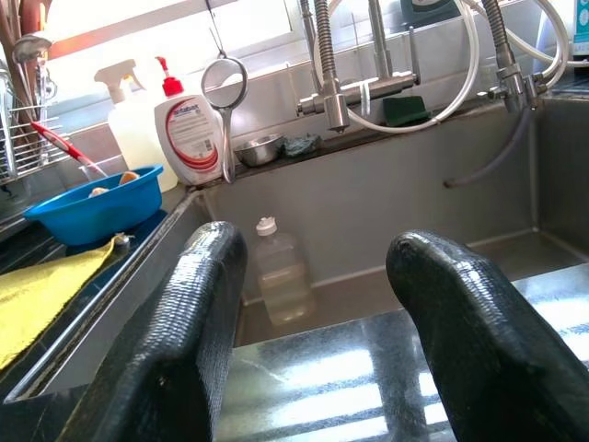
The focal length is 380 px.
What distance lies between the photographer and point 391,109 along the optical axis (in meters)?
0.59

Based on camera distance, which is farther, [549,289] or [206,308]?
[549,289]

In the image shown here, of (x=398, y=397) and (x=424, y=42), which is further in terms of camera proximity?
(x=424, y=42)

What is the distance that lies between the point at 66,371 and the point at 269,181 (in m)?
0.40

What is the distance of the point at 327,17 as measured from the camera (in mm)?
372

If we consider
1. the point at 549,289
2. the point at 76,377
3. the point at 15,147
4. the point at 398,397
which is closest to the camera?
the point at 398,397

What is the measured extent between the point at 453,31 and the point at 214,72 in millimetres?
381

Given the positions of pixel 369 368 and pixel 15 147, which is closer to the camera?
pixel 369 368

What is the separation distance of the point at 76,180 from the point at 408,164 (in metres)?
0.56

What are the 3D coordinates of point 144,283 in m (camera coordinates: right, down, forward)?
(-0.147, 0.060, 0.345)

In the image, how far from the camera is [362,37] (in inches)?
22.92

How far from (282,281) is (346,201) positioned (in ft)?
0.54

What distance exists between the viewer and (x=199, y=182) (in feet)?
1.91

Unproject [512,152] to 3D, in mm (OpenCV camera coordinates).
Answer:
(329, -105, 578)

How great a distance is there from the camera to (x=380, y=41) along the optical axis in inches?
21.03

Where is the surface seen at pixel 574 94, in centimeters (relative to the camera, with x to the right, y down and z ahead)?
(34.8, -15.9, 47.1)

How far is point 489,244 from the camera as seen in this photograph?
627mm

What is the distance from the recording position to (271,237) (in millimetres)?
548

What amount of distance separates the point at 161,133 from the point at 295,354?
1.607ft

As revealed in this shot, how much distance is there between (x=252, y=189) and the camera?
23.13 inches

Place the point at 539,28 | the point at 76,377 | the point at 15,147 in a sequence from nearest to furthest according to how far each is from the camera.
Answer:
the point at 76,377
the point at 15,147
the point at 539,28

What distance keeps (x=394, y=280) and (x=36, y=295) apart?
0.34m

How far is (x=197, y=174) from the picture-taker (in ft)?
1.89
